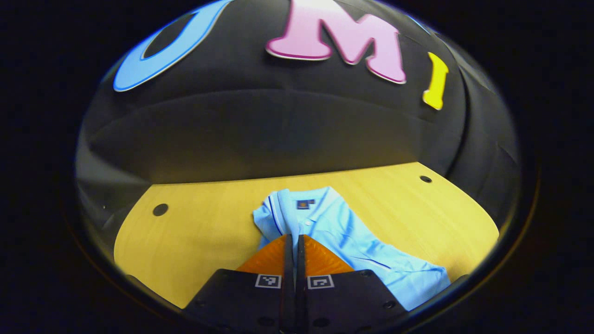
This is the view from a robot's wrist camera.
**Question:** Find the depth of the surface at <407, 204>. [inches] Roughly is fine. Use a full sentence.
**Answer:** From the lens, the surface at <407, 204> is about 10 in away.

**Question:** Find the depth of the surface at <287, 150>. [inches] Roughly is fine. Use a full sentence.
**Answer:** From the lens, the surface at <287, 150> is about 13 in away.

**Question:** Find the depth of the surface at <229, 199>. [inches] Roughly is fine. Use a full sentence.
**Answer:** From the lens, the surface at <229, 199> is about 12 in away.

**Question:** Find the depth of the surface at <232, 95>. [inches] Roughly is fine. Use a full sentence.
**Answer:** From the lens, the surface at <232, 95> is about 9 in away.

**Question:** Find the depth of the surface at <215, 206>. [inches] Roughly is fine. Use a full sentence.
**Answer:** From the lens, the surface at <215, 206> is about 11 in away.

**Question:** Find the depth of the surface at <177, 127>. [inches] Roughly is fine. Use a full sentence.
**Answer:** From the lens, the surface at <177, 127> is about 9 in away.

